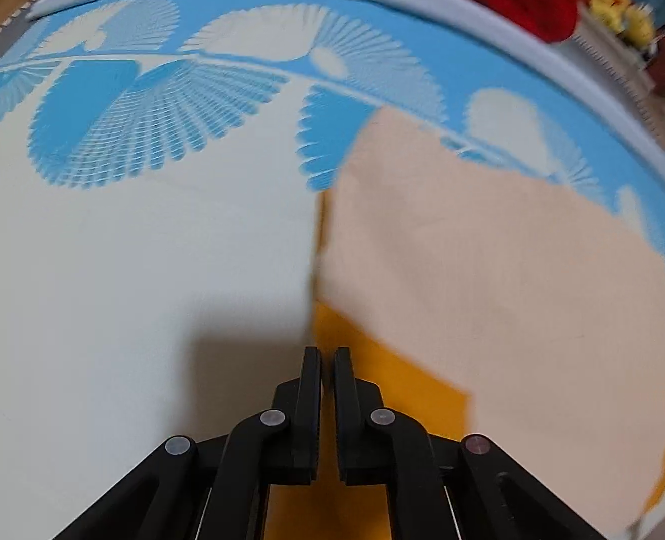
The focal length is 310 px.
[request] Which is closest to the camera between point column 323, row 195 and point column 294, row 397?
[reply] Point column 294, row 397 is nearer the lens.
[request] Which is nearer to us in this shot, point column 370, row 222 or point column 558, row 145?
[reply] Point column 370, row 222 is closer to the camera.
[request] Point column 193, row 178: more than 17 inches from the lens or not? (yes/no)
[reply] no
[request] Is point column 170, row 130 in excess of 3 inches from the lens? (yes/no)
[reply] yes
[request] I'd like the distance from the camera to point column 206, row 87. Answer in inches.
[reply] Roughly 8.2 inches from the viewpoint.
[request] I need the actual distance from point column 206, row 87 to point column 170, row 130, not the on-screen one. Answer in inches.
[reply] Estimated: 2.1 inches.
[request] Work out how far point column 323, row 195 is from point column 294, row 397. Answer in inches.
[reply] Straight line: 5.4 inches.
